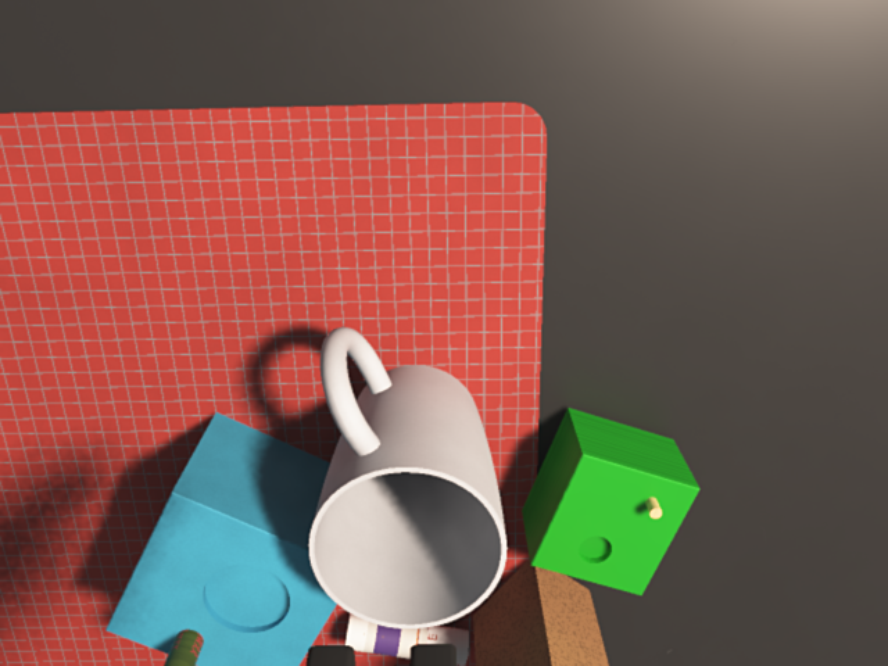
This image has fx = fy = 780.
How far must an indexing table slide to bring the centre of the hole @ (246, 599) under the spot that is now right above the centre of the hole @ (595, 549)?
15 cm
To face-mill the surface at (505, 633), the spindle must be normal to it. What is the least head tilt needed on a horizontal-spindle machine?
0°
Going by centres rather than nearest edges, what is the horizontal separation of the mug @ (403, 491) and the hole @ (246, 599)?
9 cm
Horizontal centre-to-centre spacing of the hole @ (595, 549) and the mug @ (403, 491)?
9 cm
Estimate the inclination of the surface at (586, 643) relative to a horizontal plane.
90°
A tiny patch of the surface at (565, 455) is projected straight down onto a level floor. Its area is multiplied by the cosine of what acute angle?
90°
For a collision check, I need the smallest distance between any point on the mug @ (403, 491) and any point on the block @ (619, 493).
3 cm
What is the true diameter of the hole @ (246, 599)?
4 cm
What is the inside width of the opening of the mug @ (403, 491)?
7 cm
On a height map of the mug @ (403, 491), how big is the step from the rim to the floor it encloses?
10 cm
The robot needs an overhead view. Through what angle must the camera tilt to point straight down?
23°
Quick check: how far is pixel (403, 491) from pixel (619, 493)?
10 cm
